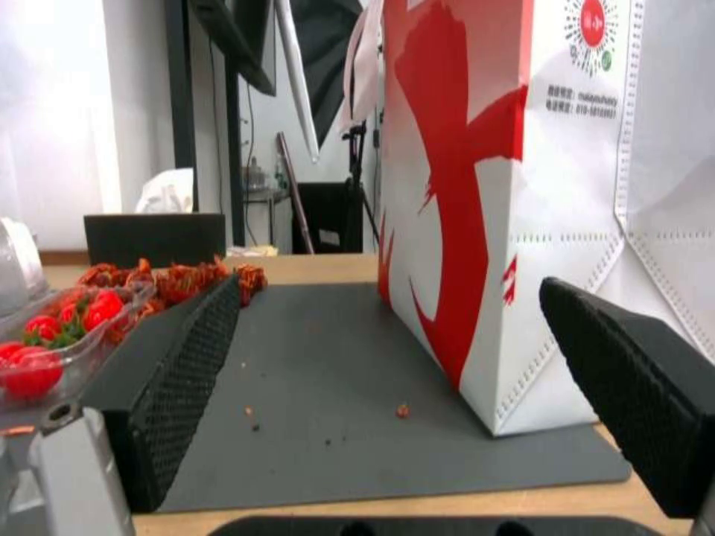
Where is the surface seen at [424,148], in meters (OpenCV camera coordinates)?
(0.054, -0.070, 0.282)

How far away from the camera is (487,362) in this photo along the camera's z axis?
21.9 cm

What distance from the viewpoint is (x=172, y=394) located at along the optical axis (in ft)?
0.26

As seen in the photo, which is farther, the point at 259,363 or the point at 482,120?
the point at 259,363

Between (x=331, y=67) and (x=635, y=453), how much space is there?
1334 millimetres

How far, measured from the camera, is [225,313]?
110mm

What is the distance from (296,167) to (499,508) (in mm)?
2604

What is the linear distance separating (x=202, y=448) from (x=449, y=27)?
10.39 inches

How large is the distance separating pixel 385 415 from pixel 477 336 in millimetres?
74

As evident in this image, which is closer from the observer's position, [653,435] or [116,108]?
[653,435]

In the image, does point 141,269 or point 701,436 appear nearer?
point 701,436

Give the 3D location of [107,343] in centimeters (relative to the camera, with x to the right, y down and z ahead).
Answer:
(-22.0, 5.0, 31.8)

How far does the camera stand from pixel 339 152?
2634 millimetres

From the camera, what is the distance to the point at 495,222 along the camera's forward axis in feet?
0.69

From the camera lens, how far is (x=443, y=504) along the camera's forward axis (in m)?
0.18

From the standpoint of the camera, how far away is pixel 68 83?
2.355 feet

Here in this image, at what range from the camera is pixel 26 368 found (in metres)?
0.26
